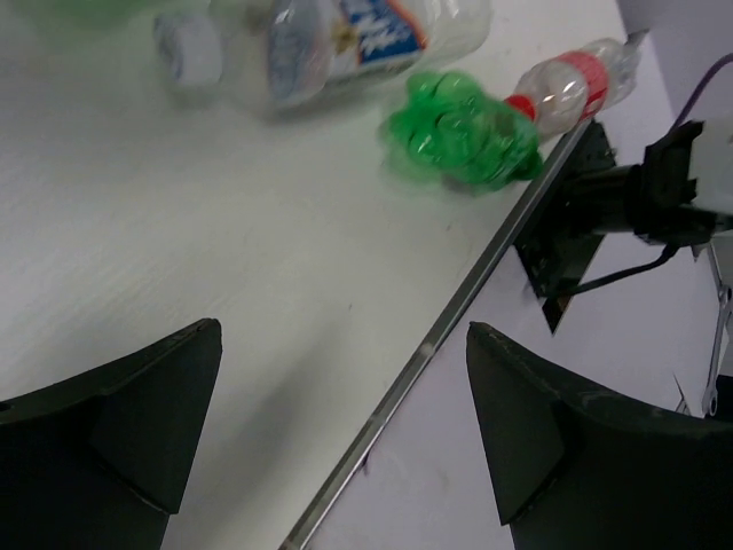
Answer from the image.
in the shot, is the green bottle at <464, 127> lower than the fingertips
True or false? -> false
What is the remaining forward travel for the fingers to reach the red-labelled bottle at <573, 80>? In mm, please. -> 276 mm
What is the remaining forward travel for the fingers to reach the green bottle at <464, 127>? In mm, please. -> 160 mm
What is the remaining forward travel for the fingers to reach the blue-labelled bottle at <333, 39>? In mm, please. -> 129 mm
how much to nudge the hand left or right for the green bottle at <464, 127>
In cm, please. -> right 6.8 cm
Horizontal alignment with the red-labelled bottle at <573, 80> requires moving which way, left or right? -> right
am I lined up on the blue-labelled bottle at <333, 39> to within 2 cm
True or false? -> false
